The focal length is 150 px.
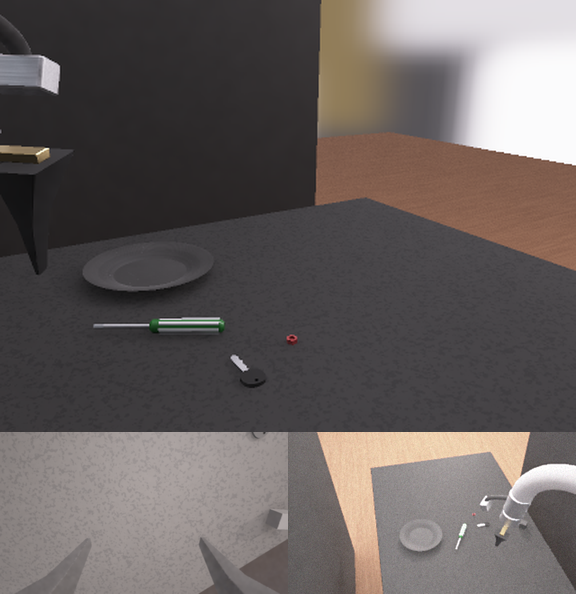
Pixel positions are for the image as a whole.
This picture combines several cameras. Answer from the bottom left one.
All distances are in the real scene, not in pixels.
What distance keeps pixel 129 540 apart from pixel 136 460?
0.440 feet

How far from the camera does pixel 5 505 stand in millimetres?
255

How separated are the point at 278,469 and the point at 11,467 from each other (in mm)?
404

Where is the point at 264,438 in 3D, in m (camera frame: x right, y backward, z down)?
(0.170, -0.217, -0.106)

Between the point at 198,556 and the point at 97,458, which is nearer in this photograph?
the point at 97,458

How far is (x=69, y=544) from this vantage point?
0.909 feet

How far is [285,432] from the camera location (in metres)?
0.214

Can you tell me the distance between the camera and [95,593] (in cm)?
31.2

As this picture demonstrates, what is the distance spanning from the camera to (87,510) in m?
0.256

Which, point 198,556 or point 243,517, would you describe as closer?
point 243,517

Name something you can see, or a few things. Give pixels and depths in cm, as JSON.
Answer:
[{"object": "cube", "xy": [278, 519], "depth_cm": 23.3}]

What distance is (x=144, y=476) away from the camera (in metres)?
0.237

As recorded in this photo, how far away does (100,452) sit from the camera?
22.7 centimetres

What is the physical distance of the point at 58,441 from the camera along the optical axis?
22.3 cm

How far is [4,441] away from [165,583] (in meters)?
0.352

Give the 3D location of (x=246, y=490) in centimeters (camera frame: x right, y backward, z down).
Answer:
(16.0, -24.1, -3.5)

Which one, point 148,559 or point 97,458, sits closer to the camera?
point 97,458

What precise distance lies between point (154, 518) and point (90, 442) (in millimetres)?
151
